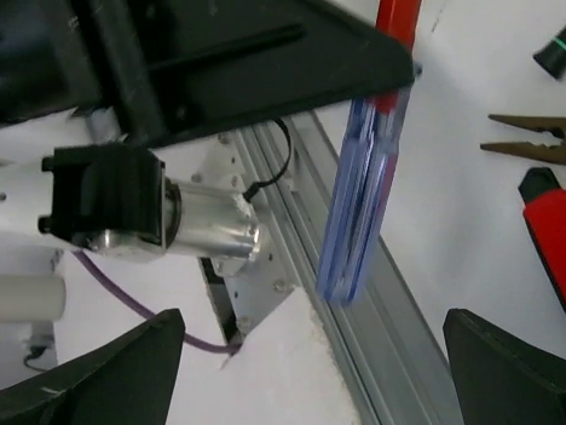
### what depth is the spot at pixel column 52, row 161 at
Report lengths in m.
0.345 m

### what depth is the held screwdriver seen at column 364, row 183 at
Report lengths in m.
0.172 m

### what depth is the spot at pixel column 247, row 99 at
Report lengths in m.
0.154 m

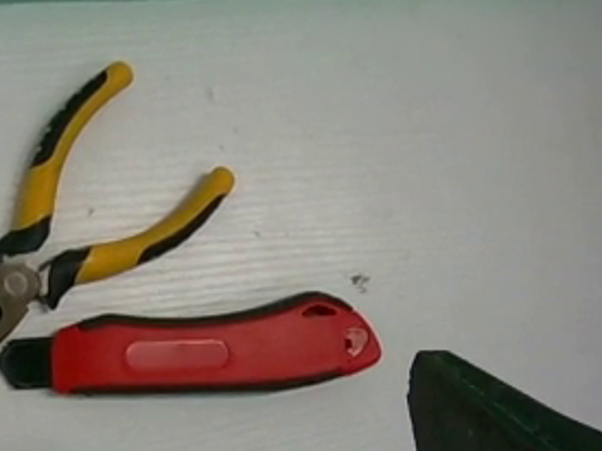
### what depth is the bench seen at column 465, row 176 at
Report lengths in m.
0.436 m

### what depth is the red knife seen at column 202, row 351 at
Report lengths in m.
0.337 m

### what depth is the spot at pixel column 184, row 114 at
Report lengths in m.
0.373 m

